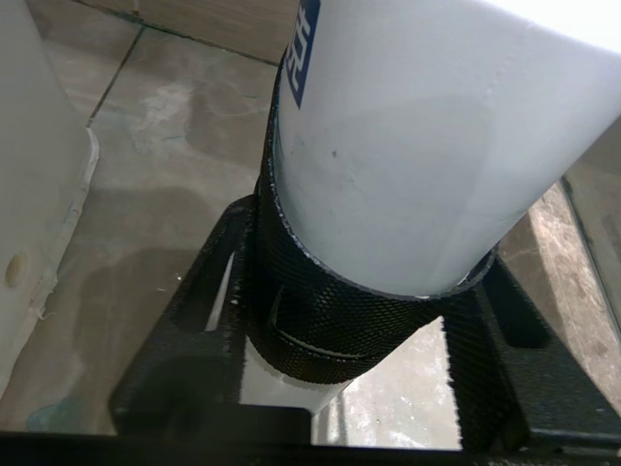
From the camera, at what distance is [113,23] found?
15.25 inches

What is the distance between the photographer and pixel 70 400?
0.212 metres

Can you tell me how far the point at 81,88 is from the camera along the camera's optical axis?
1.087ft

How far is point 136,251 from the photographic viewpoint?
0.271 metres

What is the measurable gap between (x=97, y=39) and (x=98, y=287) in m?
0.247

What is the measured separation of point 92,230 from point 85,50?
0.186 metres

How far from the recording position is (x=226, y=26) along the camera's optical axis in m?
0.396

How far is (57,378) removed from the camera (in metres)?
0.215

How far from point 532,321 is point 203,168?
0.926 ft

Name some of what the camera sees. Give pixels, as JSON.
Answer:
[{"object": "white cleaner", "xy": [408, 149]}]

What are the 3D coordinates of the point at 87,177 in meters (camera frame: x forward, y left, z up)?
(0.286, 0.155, 0.039)

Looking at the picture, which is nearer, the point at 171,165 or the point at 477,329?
the point at 477,329

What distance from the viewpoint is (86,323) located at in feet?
0.773

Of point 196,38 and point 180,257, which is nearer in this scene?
point 180,257

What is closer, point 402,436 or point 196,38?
point 402,436

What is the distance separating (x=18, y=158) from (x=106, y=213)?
0.087 m

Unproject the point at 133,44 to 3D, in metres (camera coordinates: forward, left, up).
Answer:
(0.381, 0.163, 0.174)

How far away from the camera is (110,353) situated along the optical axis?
231 millimetres
